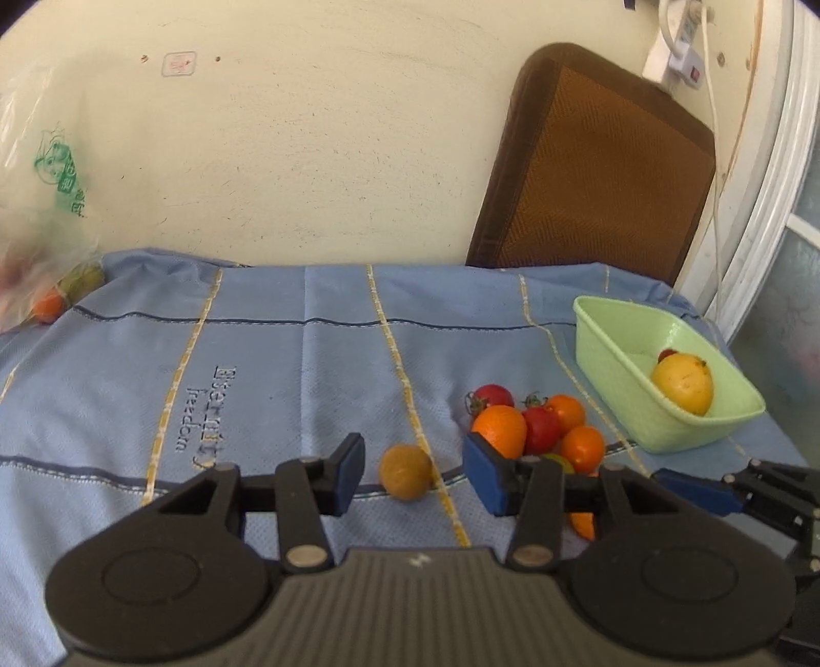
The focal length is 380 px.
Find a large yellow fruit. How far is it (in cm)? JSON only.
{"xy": [681, 376], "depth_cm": 25.4}
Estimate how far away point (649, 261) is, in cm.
47.6
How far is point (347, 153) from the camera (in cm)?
31.9
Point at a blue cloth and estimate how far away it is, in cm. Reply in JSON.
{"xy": [288, 355], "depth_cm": 26.1}
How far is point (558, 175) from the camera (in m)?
0.359
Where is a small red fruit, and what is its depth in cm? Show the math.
Location: (491, 394)
Edges: (465, 404), (510, 393)
Apparent size = √((510 - 465)² + (404 - 393)²) = 46 px
Real size ≈ 2.9 cm
Distance = focal length · real size / apparent size = 380 · 2.9 / 46 = 24.0 cm
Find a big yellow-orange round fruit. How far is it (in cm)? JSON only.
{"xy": [502, 425], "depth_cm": 19.8}
